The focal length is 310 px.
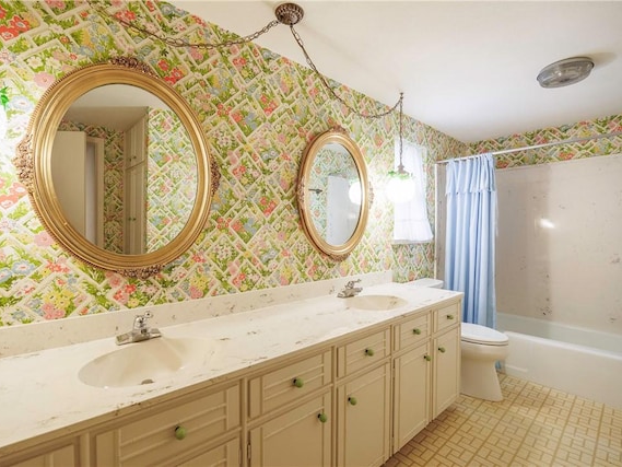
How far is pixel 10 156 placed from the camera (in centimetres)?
103

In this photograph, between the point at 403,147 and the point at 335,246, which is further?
the point at 403,147

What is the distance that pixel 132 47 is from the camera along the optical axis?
129 cm

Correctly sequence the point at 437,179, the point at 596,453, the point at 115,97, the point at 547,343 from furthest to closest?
the point at 437,179 → the point at 547,343 → the point at 596,453 → the point at 115,97

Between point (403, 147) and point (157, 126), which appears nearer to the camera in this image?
point (157, 126)

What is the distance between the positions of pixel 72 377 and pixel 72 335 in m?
0.29

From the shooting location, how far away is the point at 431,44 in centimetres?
174

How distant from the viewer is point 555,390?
2584 millimetres

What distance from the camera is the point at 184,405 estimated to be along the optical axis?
0.90m

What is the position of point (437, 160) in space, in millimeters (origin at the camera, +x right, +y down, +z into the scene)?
(1315, -764, 3293)

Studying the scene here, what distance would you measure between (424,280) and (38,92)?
9.87 ft

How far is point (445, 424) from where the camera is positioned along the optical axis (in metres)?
2.11

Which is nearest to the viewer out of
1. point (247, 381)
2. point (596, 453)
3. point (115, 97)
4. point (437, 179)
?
point (247, 381)

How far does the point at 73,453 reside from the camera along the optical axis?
726mm

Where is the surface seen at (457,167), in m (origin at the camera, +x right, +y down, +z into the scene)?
(1.42, -0.64, 3.09)

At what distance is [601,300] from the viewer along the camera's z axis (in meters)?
3.01

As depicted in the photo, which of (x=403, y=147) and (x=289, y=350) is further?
(x=403, y=147)

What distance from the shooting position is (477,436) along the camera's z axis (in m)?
2.00

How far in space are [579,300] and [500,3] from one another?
9.68 ft

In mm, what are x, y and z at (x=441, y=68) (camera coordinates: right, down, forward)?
(819, -1045, 1999)

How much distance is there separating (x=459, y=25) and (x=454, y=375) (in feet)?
6.97

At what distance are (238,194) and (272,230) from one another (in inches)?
11.6

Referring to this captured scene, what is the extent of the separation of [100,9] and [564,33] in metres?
2.21
